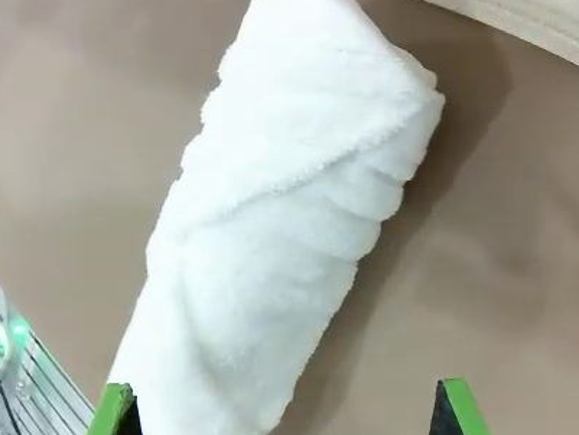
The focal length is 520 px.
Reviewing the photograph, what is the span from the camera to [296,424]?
25.2 centimetres

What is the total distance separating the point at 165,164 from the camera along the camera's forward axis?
306mm

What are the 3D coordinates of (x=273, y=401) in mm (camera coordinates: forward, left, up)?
(213, 7, -77)

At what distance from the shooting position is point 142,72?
0.32m

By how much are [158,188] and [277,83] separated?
15.7 cm

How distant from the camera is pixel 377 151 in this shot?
17.5 centimetres

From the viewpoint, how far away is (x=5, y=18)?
439 mm

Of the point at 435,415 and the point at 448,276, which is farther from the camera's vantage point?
the point at 448,276

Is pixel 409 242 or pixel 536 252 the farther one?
pixel 409 242

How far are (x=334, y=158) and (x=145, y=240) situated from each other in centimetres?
17.9

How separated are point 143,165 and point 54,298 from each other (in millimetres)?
139

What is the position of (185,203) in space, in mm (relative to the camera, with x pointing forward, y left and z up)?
(187, 37, 6)

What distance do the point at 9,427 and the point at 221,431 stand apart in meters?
0.65

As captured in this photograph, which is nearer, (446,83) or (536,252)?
(536,252)

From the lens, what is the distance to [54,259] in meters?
0.37

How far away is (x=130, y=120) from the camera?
12.78 inches

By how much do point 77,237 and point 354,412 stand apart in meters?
0.23

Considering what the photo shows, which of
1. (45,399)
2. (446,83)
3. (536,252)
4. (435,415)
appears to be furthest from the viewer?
(45,399)

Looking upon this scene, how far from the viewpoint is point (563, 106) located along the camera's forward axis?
191 mm

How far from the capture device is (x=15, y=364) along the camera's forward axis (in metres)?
0.65

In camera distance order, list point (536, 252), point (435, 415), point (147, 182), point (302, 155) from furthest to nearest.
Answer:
point (147, 182) > point (536, 252) > point (302, 155) > point (435, 415)

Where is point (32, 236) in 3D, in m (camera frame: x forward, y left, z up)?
(0.387, 0.206, -0.012)

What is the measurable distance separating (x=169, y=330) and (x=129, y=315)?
0.15 metres
